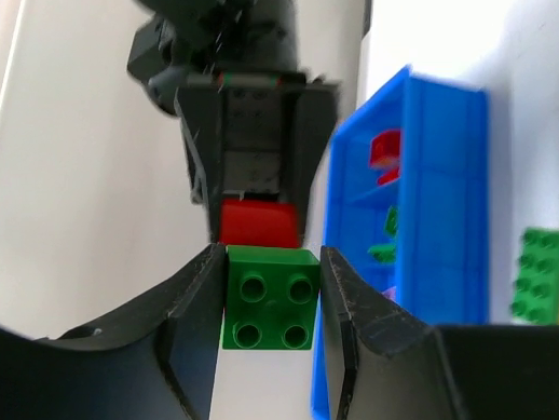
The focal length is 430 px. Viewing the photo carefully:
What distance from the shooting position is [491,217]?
0.359 m

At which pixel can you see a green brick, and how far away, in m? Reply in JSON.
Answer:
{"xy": [268, 312], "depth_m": 0.136}

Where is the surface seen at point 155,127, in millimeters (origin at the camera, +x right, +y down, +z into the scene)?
(-189, -125, 650)

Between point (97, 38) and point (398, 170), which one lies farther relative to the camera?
point (97, 38)

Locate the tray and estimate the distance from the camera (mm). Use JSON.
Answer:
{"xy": [448, 193], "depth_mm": 356}

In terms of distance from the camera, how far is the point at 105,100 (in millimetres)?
638

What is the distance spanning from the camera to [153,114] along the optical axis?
65.2cm

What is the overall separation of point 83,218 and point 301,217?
51.7 centimetres

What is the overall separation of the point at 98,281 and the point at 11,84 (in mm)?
312

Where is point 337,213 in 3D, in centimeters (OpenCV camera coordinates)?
(7.2, 0.4, 52.5)

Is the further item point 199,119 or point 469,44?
point 469,44

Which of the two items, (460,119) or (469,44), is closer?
(460,119)

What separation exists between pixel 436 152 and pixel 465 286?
0.115 metres

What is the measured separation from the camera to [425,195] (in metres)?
0.349

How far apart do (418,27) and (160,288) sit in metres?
0.540

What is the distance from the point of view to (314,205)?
2.290ft

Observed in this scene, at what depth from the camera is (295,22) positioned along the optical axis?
290mm

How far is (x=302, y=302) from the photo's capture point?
13.5 centimetres

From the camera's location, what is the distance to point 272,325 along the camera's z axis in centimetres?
13.7
